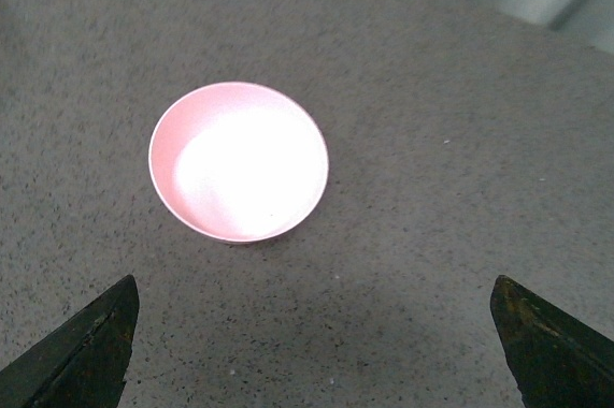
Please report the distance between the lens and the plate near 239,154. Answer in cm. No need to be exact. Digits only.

34

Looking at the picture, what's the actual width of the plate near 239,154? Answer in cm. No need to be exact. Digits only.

12

